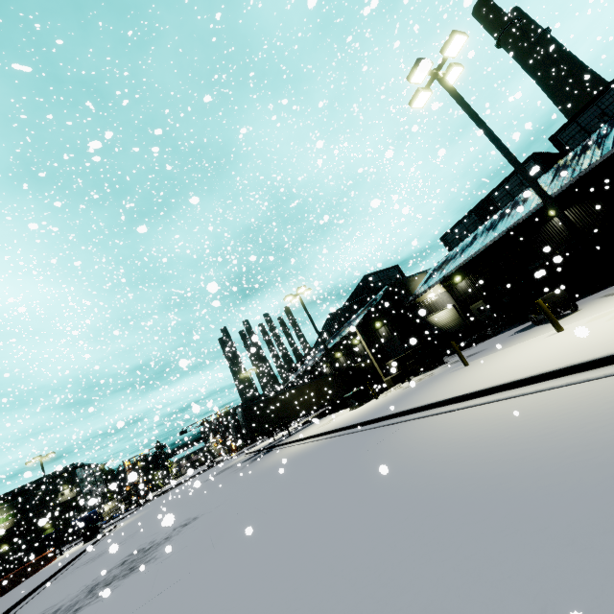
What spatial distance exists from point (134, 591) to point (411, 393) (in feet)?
37.7

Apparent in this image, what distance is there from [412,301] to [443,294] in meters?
5.52

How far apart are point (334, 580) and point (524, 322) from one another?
22.3 meters

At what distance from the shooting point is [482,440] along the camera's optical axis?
17.9 feet

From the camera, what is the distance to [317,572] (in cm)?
406

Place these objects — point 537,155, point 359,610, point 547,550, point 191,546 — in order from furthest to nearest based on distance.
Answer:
1. point 537,155
2. point 191,546
3. point 359,610
4. point 547,550

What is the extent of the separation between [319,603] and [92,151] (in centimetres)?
1485

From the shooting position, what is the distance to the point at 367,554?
383 cm

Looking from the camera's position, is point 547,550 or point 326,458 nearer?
point 547,550

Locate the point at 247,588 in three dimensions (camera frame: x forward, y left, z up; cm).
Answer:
(462, 90, -424)

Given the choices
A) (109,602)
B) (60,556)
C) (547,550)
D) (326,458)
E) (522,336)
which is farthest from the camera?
(60,556)

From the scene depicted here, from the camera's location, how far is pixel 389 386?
76.7ft

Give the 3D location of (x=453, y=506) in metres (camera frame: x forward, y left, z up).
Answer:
(3.90, -1.86, -2.53)

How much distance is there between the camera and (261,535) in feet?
21.7

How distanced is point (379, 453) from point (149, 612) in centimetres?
570

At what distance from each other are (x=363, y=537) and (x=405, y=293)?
26140 millimetres

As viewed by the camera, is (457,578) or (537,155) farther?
(537,155)

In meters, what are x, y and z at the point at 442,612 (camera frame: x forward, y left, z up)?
(2.48, -1.10, -2.47)

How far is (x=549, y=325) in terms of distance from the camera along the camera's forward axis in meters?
13.7

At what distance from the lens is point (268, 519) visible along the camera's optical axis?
295 inches

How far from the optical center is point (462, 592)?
8.43 feet

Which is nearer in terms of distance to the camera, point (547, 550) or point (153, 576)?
point (547, 550)

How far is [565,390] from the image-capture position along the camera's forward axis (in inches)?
224
